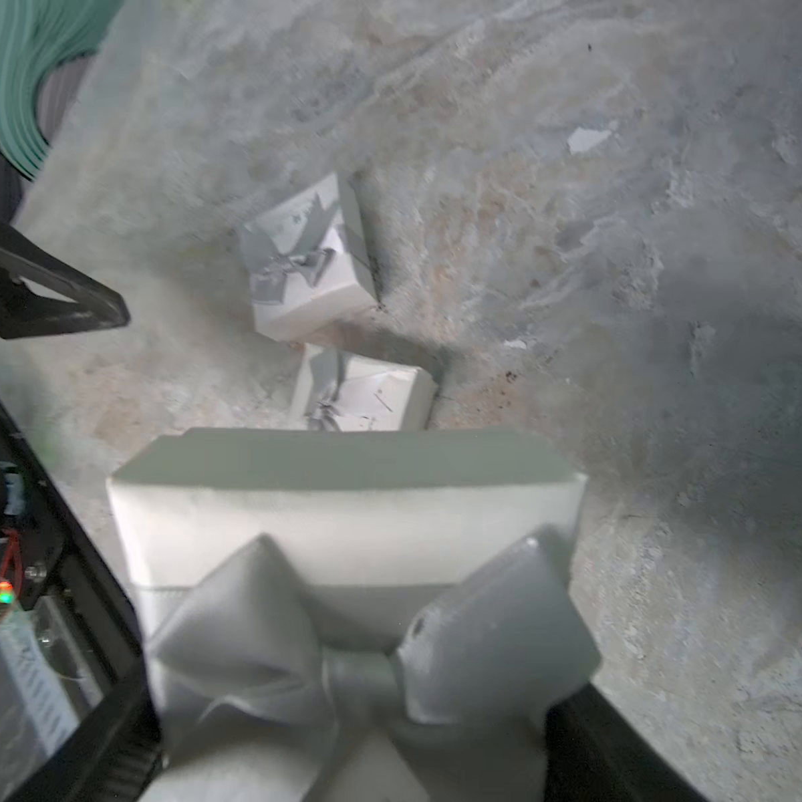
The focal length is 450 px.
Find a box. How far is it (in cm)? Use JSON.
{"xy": [303, 252], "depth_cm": 27.7}
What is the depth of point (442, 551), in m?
0.07
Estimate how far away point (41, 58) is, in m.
0.53
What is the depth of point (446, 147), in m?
0.29
